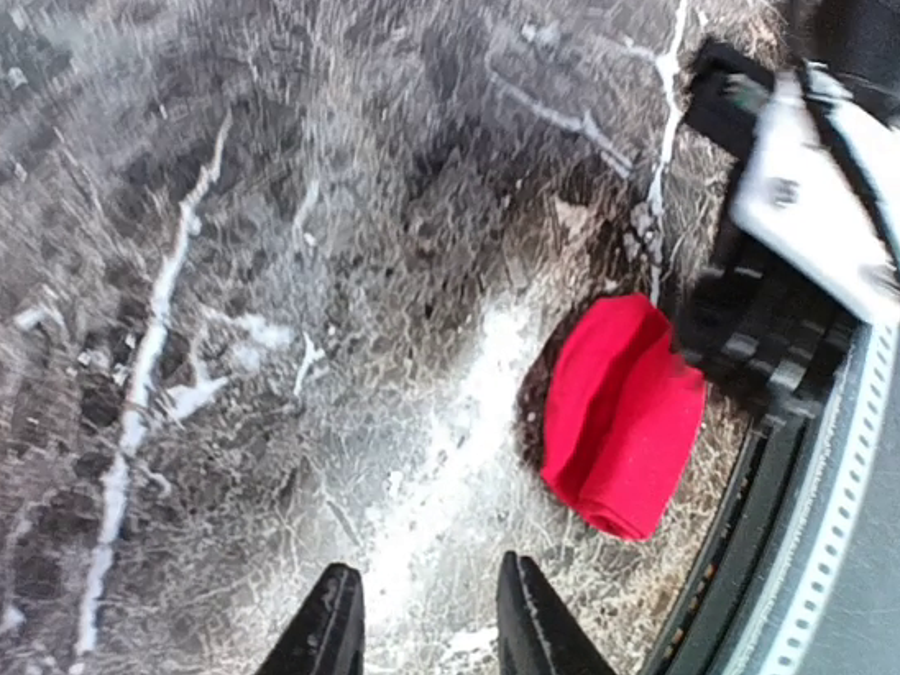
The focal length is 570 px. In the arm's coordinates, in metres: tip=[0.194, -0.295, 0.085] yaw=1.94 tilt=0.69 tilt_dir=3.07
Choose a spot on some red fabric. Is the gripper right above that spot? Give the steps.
Red fabric: pixel (626, 401)
Where the gripper would land: (345, 505)
Error right in the picture ≈ 0.093 m
Error up in the picture ≈ 0.029 m
Picture right, in the arm's axes = (cos(yaw), sin(yaw)) = (cos(1.94), sin(1.94)) = (-0.361, 0.933)
Picture up, in the arm's axes = (-sin(yaw), cos(yaw)) = (-0.933, -0.361)
Move = error right × picture right + error up × picture up = 0.093 × (-0.361, 0.933) + 0.029 × (-0.933, -0.361) = (-0.061, 0.076) m
Target = tip + move = (0.194, -0.295) + (-0.061, 0.076) = (0.133, -0.219) m
Distance to move = √((-0.061)² + 0.076²) = 0.097 m
Lined up (within 0.02 m)? 0.097 ≥ 0.02, so no
